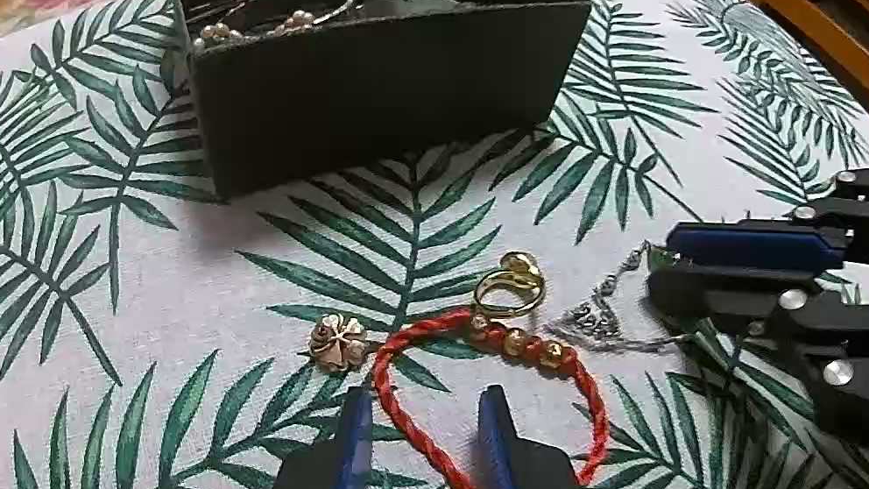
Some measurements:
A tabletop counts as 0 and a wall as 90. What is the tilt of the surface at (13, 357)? 0 deg
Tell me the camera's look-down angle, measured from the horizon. 53 deg
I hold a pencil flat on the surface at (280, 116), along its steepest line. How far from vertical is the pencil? 1 deg
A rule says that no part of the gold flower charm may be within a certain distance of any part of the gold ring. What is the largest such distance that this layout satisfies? 3 cm
